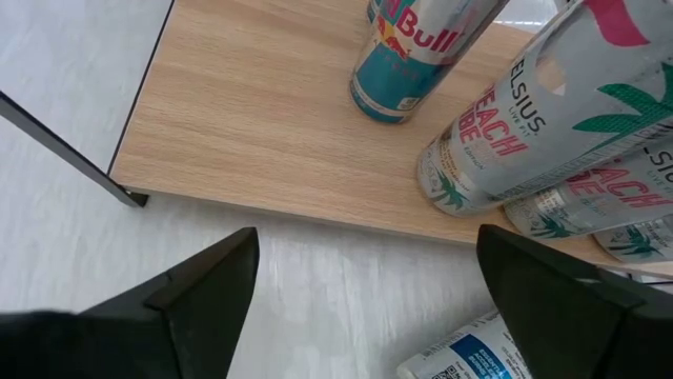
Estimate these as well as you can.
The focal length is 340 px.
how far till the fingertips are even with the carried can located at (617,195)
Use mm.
52 mm in the pointing direction.
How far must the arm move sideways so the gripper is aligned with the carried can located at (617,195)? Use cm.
Best guess: 12.3 cm right.
